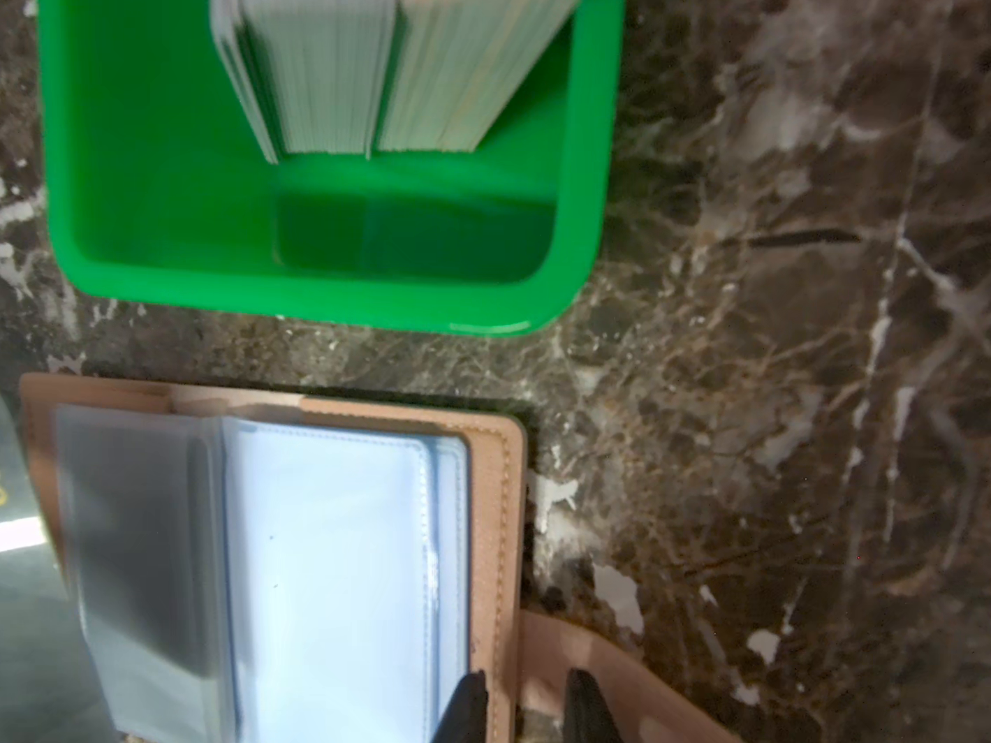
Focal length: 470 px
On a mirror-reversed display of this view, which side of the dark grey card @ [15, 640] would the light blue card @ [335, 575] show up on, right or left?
left
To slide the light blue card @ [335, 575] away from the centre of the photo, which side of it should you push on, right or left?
right
